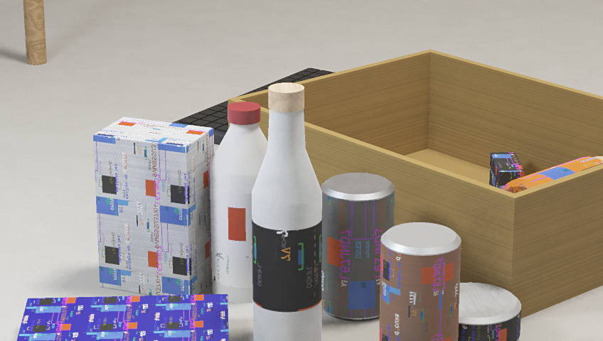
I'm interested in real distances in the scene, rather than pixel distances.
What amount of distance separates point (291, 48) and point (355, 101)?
54.9cm

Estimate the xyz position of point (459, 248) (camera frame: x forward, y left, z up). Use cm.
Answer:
(136.8, -12.8, -6.4)

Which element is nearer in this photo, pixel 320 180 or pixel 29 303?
pixel 29 303

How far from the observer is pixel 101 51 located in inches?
93.98

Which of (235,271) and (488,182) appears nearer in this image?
(235,271)

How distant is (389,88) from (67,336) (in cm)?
61.0

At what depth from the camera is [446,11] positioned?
2607 millimetres

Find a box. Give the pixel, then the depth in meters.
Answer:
(153, 207), 1.534 meters

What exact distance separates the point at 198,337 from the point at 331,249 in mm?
155

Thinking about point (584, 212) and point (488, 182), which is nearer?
point (584, 212)

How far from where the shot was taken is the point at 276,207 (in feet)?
4.601

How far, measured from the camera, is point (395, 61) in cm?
189.2

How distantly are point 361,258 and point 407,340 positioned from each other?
13.1 cm

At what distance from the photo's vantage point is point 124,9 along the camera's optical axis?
8.604 ft

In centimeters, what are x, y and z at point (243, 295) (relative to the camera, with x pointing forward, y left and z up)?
(154.7, 5.3, -11.5)

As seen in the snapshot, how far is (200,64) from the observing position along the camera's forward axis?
232.3cm

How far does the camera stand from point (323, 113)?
1837 millimetres

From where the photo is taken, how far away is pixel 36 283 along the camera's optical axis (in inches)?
62.80
